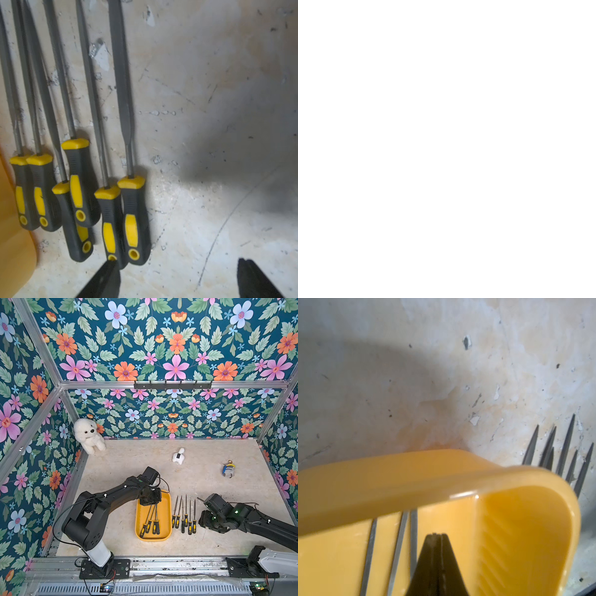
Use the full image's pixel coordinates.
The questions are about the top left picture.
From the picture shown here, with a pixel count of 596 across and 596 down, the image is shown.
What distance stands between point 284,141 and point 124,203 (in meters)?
0.100

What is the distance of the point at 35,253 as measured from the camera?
8.05 inches

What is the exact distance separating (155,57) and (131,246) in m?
0.113

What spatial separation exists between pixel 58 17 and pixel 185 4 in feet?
0.266

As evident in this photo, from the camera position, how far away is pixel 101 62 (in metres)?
0.132

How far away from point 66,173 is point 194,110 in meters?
0.110

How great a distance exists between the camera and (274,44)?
0.092m

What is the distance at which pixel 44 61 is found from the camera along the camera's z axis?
14.9cm

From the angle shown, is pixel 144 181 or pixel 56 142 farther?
pixel 56 142

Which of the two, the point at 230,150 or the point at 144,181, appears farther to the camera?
the point at 144,181

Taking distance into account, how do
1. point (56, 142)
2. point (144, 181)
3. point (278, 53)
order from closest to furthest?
point (278, 53)
point (144, 181)
point (56, 142)

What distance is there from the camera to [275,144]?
10.2 centimetres

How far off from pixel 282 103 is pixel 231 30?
42 mm

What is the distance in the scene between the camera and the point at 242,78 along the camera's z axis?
0.332ft

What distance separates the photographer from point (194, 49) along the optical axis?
0.108m

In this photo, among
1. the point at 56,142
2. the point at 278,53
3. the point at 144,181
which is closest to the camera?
the point at 278,53

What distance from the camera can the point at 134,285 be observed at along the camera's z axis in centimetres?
17.0

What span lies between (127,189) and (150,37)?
8.5 cm

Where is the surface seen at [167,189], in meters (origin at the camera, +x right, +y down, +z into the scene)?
(0.013, 0.025, 0.134)

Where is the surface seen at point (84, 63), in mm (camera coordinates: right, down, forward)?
(-39, -49, 133)

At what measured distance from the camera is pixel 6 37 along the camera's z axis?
15.7cm

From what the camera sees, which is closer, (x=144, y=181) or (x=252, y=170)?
(x=252, y=170)

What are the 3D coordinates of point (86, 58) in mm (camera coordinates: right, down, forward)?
(-38, -52, 133)
